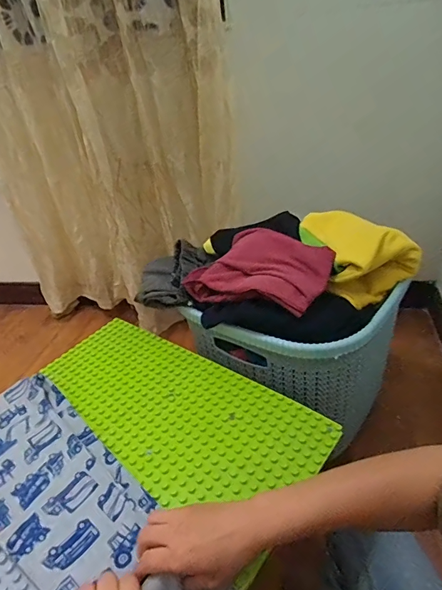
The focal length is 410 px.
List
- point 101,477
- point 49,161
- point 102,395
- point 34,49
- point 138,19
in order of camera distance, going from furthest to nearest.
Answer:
point 49,161, point 34,49, point 138,19, point 102,395, point 101,477

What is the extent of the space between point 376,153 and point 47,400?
605 millimetres

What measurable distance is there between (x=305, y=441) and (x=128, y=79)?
88.9 centimetres

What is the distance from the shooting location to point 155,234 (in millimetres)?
1159

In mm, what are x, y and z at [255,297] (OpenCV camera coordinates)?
(57, 4, 692)

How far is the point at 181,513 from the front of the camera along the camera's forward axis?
440 mm

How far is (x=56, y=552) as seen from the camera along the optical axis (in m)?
0.472

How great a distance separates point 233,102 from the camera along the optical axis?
2.955 ft

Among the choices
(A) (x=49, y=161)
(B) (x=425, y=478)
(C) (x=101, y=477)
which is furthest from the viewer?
(A) (x=49, y=161)

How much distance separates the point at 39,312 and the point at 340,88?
4.229 ft

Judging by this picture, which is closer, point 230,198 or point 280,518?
point 280,518

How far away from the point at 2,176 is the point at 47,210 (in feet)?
0.484

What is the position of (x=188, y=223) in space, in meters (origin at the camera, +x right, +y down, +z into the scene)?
(-0.087, -0.193, 1.109)

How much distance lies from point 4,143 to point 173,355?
2.727 feet

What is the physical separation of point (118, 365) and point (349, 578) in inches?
19.28

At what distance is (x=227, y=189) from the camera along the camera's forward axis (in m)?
0.998

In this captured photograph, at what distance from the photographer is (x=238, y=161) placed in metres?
0.963

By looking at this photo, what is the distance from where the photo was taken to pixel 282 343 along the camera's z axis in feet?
2.128

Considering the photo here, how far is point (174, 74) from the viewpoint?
36.93 inches

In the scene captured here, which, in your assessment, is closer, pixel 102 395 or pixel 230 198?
pixel 102 395

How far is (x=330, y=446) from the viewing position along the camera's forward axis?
0.563 meters

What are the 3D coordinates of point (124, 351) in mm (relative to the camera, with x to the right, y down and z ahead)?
(-181, 106, 772)
